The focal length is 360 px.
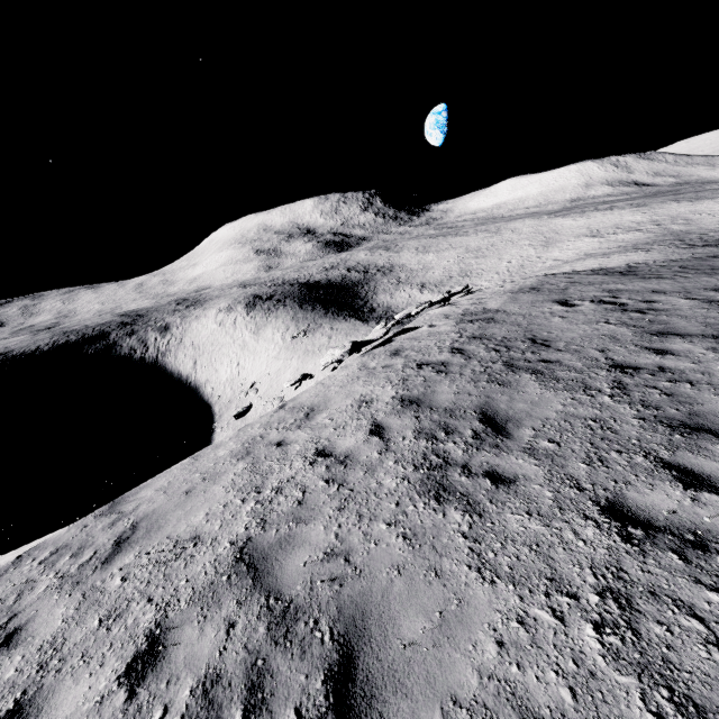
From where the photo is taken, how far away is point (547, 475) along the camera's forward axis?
4453mm

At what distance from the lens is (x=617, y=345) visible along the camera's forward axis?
7777mm

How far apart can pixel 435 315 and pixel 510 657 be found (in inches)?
544

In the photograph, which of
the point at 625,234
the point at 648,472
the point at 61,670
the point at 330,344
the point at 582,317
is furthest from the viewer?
the point at 625,234

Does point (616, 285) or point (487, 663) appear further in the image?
point (616, 285)

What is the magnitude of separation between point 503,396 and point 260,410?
168 feet

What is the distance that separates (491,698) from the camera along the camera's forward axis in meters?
2.51

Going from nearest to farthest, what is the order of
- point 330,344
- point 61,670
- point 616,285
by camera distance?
point 61,670 → point 616,285 → point 330,344

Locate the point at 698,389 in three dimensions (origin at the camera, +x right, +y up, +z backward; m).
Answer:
(5.27, -0.46, -5.59)

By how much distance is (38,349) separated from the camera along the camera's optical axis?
71.3m

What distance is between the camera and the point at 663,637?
2645 millimetres

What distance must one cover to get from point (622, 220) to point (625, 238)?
14555 millimetres

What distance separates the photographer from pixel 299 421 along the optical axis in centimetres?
800

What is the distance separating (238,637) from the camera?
3.29m

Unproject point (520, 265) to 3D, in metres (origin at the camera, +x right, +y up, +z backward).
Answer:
(32.54, 18.93, -72.56)

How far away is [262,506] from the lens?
5082mm

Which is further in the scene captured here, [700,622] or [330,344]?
[330,344]

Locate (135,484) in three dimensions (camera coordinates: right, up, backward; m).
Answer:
(-29.48, -16.47, -47.28)

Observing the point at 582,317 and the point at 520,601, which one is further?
the point at 582,317

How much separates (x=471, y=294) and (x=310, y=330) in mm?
50667

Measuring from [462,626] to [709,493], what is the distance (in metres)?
3.00

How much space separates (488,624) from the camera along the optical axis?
2.97 meters

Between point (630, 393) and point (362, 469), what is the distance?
4528 mm
